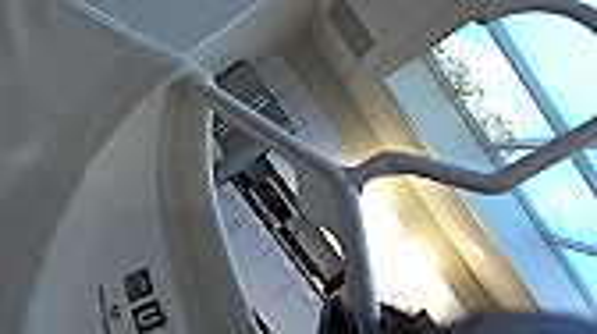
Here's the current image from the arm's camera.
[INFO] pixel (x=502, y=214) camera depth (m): 3.6
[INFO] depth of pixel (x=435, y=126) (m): 3.5
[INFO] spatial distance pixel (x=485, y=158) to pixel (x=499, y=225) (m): 0.8
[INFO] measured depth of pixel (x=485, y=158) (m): 3.6
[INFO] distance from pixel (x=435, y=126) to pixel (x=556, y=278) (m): 2.2
